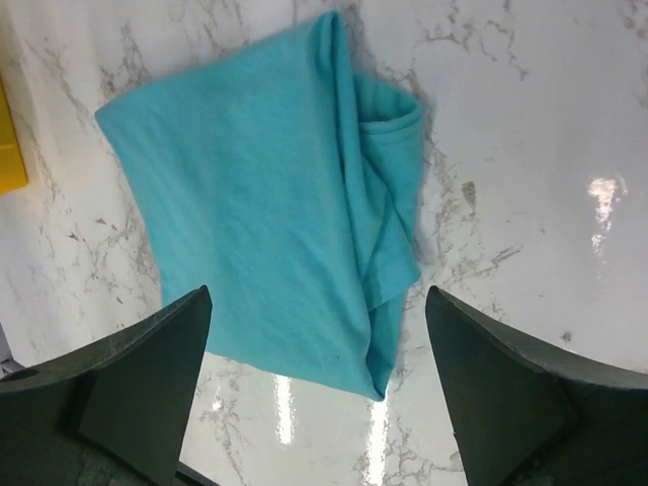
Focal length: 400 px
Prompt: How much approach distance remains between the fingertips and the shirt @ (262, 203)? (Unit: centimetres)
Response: 10.3 centimetres.

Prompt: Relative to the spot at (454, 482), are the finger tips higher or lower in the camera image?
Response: The finger tips are higher in the camera image.

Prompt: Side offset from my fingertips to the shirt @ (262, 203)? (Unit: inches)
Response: 1.4 inches left to line up with the shirt @ (262, 203).

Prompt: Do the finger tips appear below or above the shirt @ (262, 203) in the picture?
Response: In the picture, the finger tips are below the shirt @ (262, 203).

